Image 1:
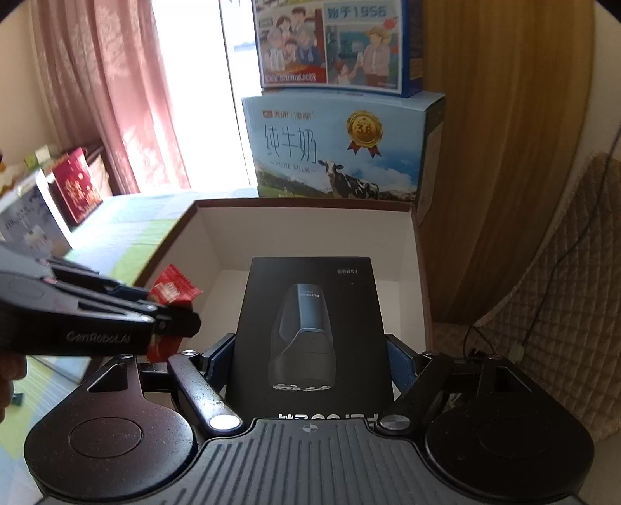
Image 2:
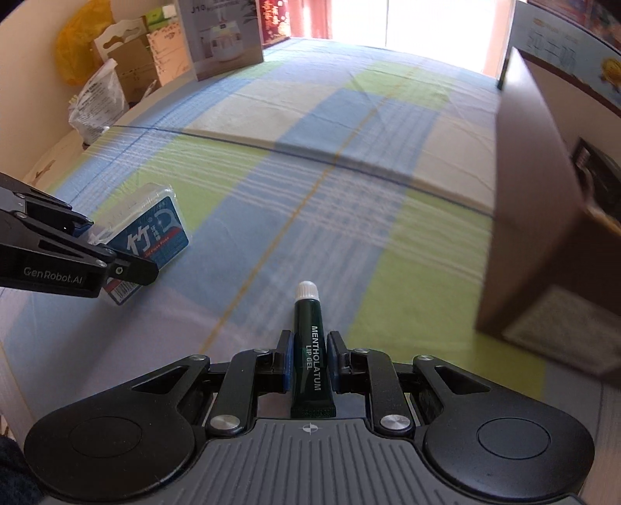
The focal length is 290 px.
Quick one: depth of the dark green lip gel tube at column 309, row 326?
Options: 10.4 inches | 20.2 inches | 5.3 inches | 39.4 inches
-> 5.3 inches
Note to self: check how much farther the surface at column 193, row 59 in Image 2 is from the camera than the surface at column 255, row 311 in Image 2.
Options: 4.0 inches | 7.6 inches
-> 7.6 inches
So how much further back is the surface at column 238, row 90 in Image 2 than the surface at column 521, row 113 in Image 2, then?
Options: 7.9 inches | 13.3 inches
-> 7.9 inches
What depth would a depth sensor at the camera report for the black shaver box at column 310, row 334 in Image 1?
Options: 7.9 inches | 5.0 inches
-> 5.0 inches
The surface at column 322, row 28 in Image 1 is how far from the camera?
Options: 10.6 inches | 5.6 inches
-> 10.6 inches
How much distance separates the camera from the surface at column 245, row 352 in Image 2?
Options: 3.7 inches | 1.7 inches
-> 3.7 inches
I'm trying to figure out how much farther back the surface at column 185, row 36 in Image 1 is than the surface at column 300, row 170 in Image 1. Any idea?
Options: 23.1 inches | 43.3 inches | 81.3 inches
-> 23.1 inches
